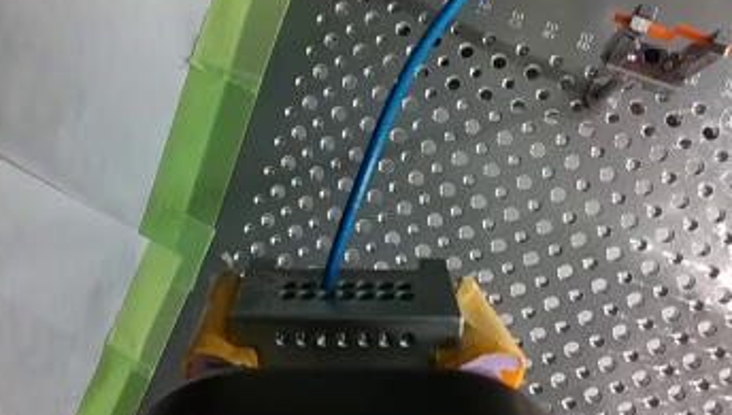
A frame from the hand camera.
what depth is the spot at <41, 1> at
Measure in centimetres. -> 43.7 centimetres.
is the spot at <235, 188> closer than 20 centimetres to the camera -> Nope.
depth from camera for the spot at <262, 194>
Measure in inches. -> 16.2 inches.
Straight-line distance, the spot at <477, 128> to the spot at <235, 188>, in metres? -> 0.158 metres.
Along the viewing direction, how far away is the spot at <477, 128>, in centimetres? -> 38.4 centimetres.
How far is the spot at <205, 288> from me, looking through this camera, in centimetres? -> 42.3 centimetres.
